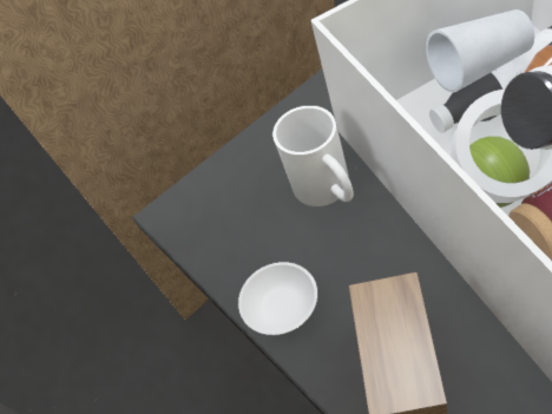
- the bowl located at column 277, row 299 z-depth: 0.701 metres.
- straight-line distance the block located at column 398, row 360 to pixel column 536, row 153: 0.322 metres.
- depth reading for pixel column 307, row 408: 1.391 metres.
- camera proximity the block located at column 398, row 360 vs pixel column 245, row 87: The block located at column 398, row 360.
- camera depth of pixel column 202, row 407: 1.452 metres.
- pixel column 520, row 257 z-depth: 0.505 metres.
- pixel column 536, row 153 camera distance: 0.728 metres.
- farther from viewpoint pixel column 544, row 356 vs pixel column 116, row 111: Pixel column 116, row 111.
